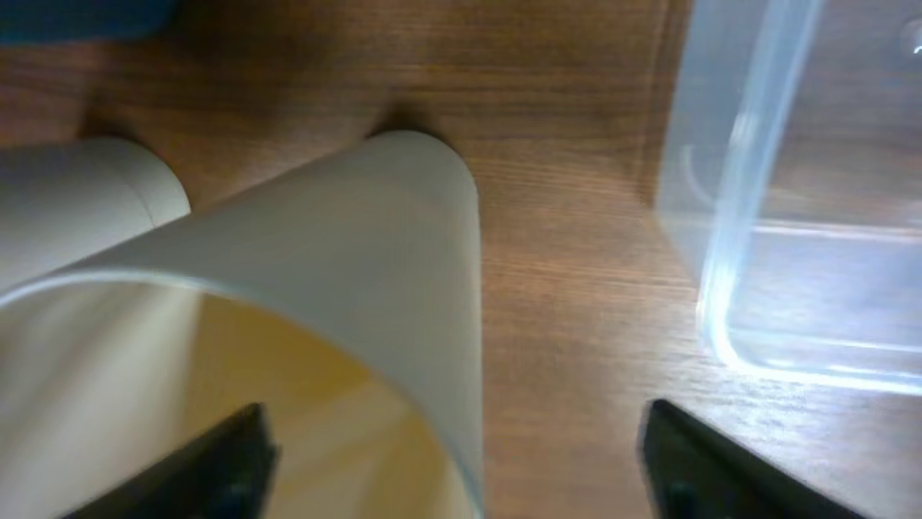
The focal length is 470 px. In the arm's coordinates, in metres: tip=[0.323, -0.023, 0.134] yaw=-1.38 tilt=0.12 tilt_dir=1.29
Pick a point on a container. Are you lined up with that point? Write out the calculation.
Container: pixel (788, 196)
Going straight down, the gripper lands at: (493, 215)
Gap right in the image ≈ 0.132 m
Gap up in the image ≈ 0.015 m
Image right, in the arm's axes = (cos(yaw), sin(yaw)) = (cos(-1.38), sin(-1.38)) = (0.190, -0.982)
Image up, in the arm's axes = (-sin(yaw), cos(yaw)) = (0.982, 0.190)
Move = gap right * image right + gap up * image up = 0.132 * (0.190, -0.982) + 0.015 * (0.982, 0.190) = (0.040, -0.127) m
Target = tip + move = (0.323, -0.023) + (0.040, -0.127) = (0.363, -0.150) m
Distance to move = sqrt(0.040^2 + (-0.127)^2) = 0.133 m
Lined up (within 0.02 m)? 0.133 >= 0.02, so no
